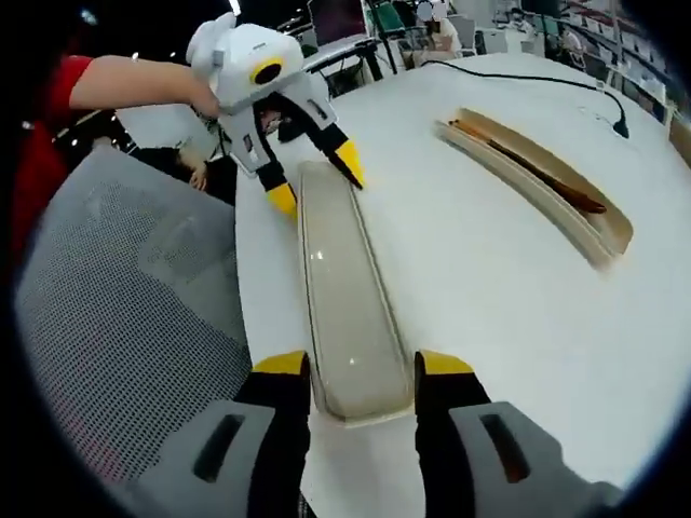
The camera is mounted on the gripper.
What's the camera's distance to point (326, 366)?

The depth is 4.6 inches.

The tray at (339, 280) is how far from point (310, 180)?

About 4.4 inches, straight-line.

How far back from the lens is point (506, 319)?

Point (506, 319) sits about 4.5 inches away.

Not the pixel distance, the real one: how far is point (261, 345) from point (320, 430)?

About 3.2 inches apart.

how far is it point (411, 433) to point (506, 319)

Roughly 3.4 inches.

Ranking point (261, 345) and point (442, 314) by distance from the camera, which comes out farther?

Point (261, 345) is further away.

